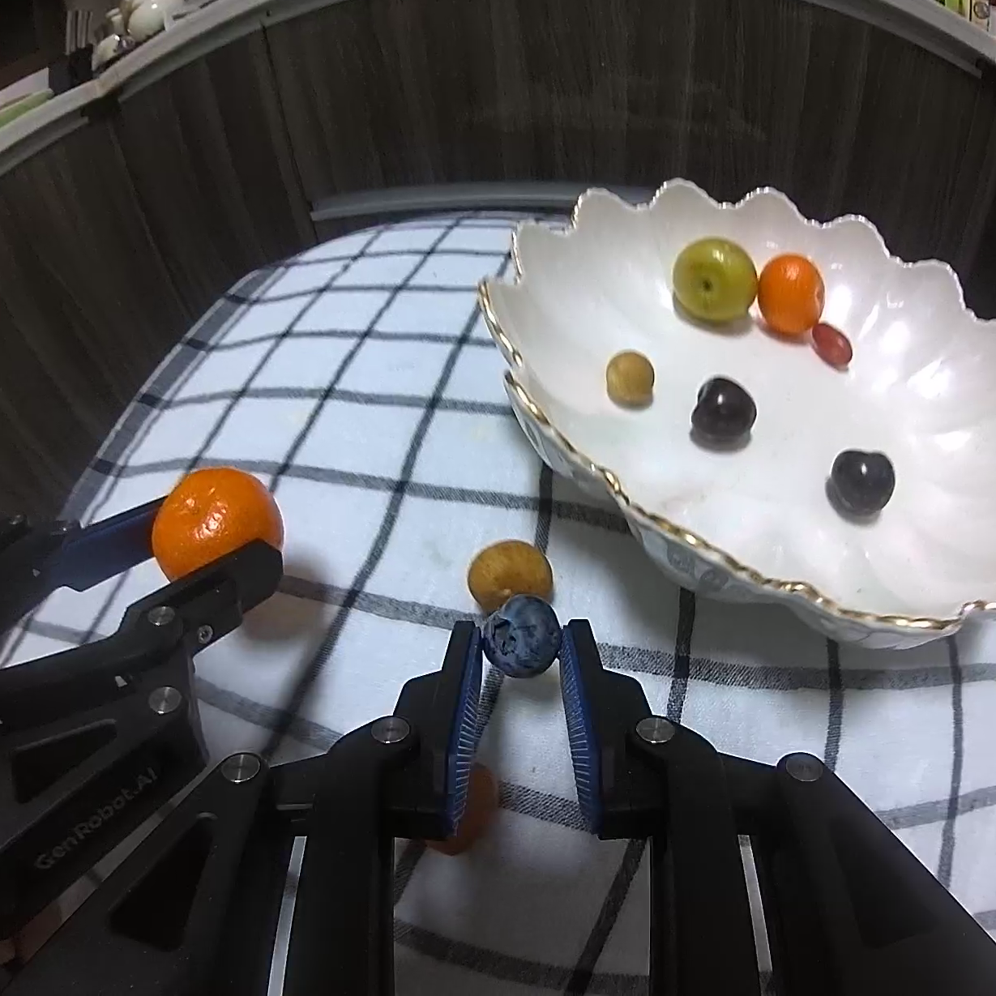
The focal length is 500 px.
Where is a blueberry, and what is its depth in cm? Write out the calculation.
Pixel: (519, 635)
Endpoints: (493, 664), (553, 611)
Apparent span = sqrt((553 - 493)^2 + (664 - 611)^2) = 80 px
True span ≈ 1.9 cm
Depth = focal length * true span / apparent span = 500 * 1.9 / 80 = 11.9 cm
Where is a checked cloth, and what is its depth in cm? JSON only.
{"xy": [348, 368], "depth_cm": 25.5}
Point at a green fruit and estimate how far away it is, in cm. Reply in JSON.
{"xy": [713, 280], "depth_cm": 22.7}
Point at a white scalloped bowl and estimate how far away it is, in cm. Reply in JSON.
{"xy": [934, 390], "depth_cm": 20.0}
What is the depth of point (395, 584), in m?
0.178
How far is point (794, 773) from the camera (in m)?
0.063
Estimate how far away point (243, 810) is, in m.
0.055
